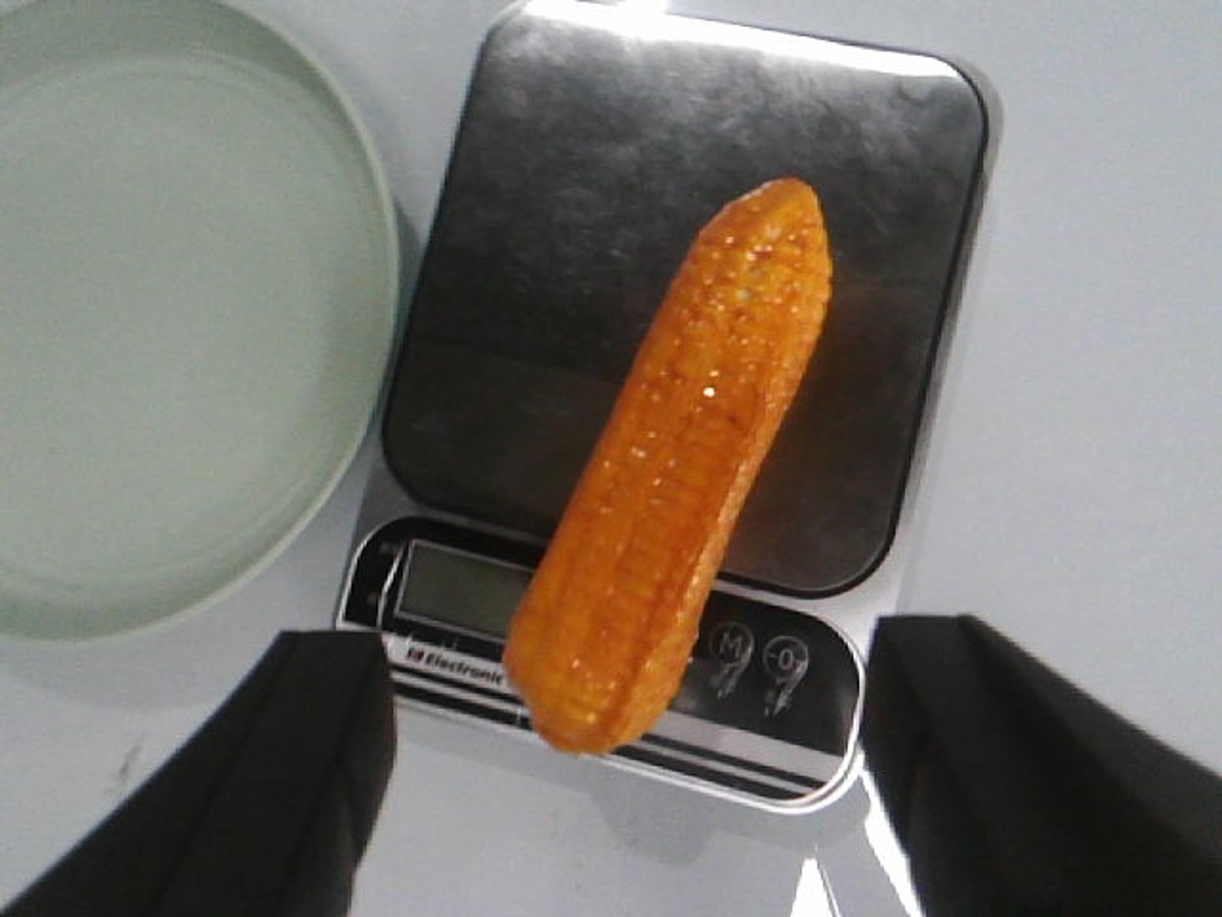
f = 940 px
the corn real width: 3.5 centimeters
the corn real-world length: 13.6 centimeters
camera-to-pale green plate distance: 30.1 centimeters
